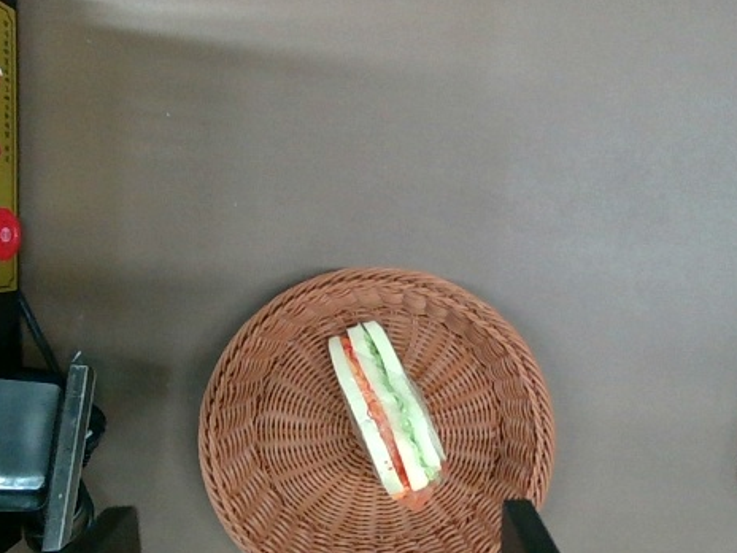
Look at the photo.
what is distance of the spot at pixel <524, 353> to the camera 48.5 cm.
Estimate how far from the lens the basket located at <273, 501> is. Around 54.4 cm.
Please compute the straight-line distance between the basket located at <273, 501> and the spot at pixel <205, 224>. approx 25.1 cm
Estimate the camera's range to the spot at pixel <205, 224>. That's 55.0 cm.
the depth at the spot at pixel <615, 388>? Estimated at 54.4 cm.
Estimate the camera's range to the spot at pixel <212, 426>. Somewhere near 50.1 cm.
